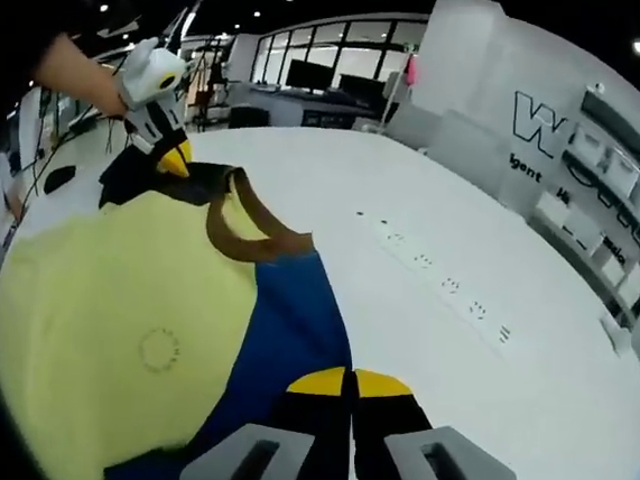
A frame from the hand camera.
Query: Tell me the distance from the camera to the spot at pixel (485, 175). Use inches. Answer in JSON.
Result: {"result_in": 40.9}
Query: What's the camera depth reading for the spot at pixel (379, 123) in inches? Answer in JSON.
Result: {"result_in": 85.7}
Query: What is the distance between the camera and the spot at pixel (254, 110) in inches? Answer in JSON.
Result: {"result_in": 85.3}
Query: Estimate the distance from the camera to the spot at pixel (495, 411). Use inches. Answer in JSON.
Result: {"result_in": 4.5}
Query: So how much further back is the spot at pixel (370, 287) than the spot at pixel (278, 379), then in inches? Answer in JSON.
Result: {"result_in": 3.6}
Query: Let me check the distance from the spot at pixel (495, 411) to the spot at pixel (485, 175). Use inches. Answer in JSON.
Result: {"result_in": 51.2}
